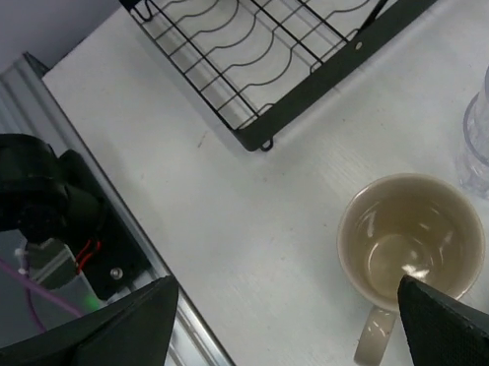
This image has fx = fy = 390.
Still short of the mug at (x=409, y=223) after the jaws advance 7.6 cm straight ahead? (Y/N)
Y
Still short of the rack tray at (x=259, y=53) after the jaws advance 20 cm straight ahead? (Y/N)
Y
hmm, the mug at (x=409, y=223)... left of my hand or right? Use a full sentence.
In this image, the mug at (x=409, y=223) sits on the gripper's right.
Sideways distance, fingertips to the rack tray at (x=259, y=53)? Round it. Use a full sentence.
Compared with the fingertips, the rack tray at (x=259, y=53) sits off to the side by 3 cm to the left.
